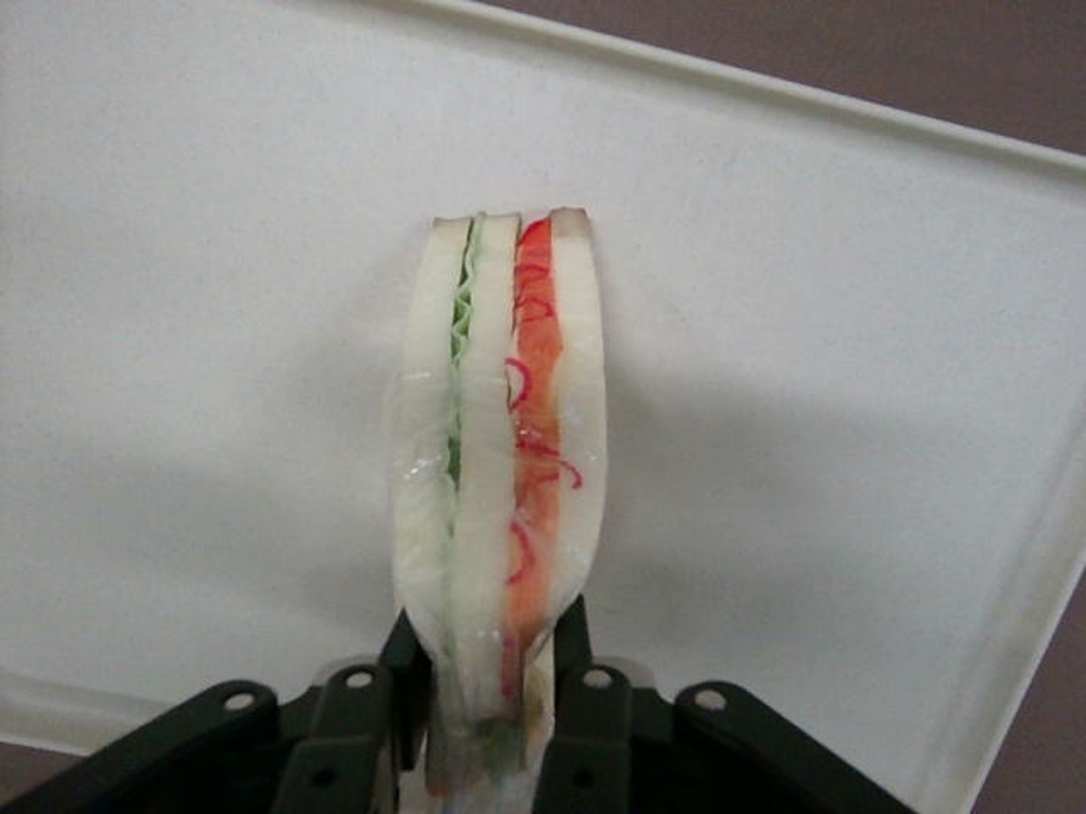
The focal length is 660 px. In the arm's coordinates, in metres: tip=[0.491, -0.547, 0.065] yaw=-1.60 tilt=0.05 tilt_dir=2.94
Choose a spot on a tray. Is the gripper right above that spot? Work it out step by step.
Tray: pixel (815, 340)
Spot straight below the gripper: (498, 626)
Error right in the picture ≈ 0.097 m
Error up in the picture ≈ 0.064 m
Picture right, in the arm's axes = (cos(yaw), sin(yaw)) = (cos(-1.60), sin(-1.60)) = (-0.029, -1.000)
Picture up, in the arm's axes = (-sin(yaw), cos(yaw)) = (1.000, -0.029)
Move = error right × picture right + error up × picture up = 0.097 × (-0.029, -1.000) + 0.064 × (1.000, -0.029) = (0.061, -0.099) m
Goal = tip + move = (0.491, -0.547) + (0.061, -0.099) = (0.552, -0.646) m
Distance to move = √(0.061² + (-0.099)²) = 0.116 m
Lined up (within 0.02 m)? 0.116 ≥ 0.02, so no
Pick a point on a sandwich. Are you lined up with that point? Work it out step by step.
Sandwich: pixel (499, 460)
Spot straight below the gripper: (498, 626)
Error right in the picture ≈ 0.003 m
Error up in the picture ≈ 0.048 m
Picture right, in the arm's axes = (cos(yaw), sin(yaw)) = (cos(-1.60), sin(-1.60)) = (-0.029, -1.000)
Picture up, in the arm's axes = (-sin(yaw), cos(yaw)) = (1.000, -0.029)
Move = error right × picture right + error up × picture up = 0.003 × (-0.029, -1.000) + 0.048 × (1.000, -0.029) = (0.048, -0.004) m
Goal = tip + move = (0.491, -0.547) + (0.048, -0.004) = (0.539, -0.551) m
Distance to move = √(0.048² + (-0.004)²) = 0.048 m
Lined up (within 0.02 m)? 0.048 ≥ 0.02, so no
